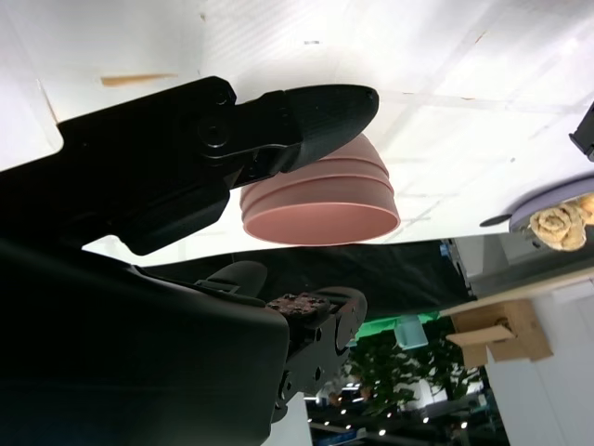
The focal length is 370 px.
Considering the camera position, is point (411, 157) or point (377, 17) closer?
point (377, 17)

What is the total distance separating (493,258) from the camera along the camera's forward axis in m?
2.069

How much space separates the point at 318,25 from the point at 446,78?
128 mm

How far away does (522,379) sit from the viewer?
6.485 ft

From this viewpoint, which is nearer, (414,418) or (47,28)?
(47,28)

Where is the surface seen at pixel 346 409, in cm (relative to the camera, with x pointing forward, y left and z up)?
(420.6, -54.3, -212.2)

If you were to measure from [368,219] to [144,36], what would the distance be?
0.807 feet

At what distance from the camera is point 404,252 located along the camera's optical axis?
1.125 meters

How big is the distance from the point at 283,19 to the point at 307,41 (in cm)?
2.3

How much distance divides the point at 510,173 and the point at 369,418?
4361mm

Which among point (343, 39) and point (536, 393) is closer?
point (343, 39)

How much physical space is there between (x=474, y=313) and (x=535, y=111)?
6.293 ft

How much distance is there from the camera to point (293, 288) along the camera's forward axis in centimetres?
101.4

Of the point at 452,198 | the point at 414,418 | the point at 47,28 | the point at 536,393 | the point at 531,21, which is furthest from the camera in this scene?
the point at 414,418

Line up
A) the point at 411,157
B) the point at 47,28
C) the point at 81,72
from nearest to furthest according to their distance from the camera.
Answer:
the point at 47,28
the point at 81,72
the point at 411,157

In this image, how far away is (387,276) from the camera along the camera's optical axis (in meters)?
1.094

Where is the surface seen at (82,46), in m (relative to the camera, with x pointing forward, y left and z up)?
(0.198, 0.119, 0.098)

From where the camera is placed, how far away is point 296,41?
0.739 feet

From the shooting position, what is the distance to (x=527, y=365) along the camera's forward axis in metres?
1.962

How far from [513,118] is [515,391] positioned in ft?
7.078

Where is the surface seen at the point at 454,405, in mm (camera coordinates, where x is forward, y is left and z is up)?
(3884, -1657, -1928)

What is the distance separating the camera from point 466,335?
6.387 ft

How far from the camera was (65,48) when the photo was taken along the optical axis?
197 millimetres
